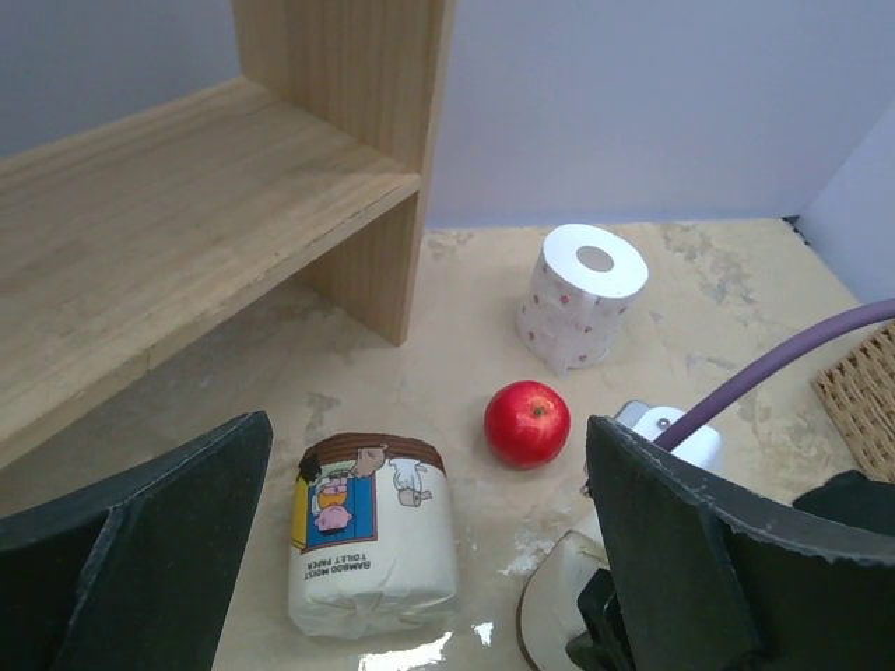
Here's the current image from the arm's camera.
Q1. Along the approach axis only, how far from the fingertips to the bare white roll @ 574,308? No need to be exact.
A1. About 0.30 m.

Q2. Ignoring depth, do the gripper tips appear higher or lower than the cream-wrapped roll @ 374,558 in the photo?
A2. Higher.

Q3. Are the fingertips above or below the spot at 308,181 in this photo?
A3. Below.

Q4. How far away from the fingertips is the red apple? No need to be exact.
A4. About 0.33 m.

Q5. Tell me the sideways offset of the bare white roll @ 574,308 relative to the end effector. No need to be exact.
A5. 0.12 m to the right.

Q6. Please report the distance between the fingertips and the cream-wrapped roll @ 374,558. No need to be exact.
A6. About 0.22 m.

